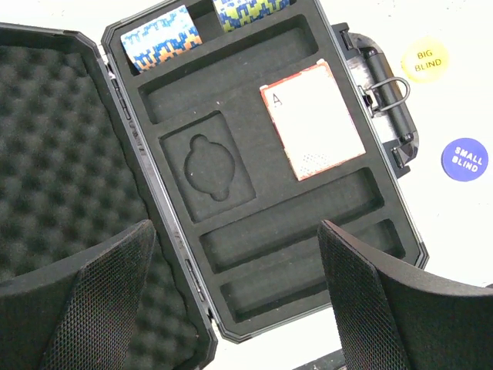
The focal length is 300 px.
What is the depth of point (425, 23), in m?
0.326
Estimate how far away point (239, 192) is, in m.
0.296
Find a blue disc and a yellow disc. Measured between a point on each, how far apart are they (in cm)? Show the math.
Blue disc: at (464, 157), depth ≈ 32.2 cm
Yellow disc: at (425, 61), depth ≈ 32.6 cm
Offset in the image plane ≈ 11.3 cm
Depth offset = 32.6 − 32.2 = 0.4 cm
Distance = √(offset in the image plane² + depth offset²) = √(11.3² + 0.4²) = 11.3 cm
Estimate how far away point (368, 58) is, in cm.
30.9
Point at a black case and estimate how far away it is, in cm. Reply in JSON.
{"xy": [252, 292], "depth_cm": 30.4}
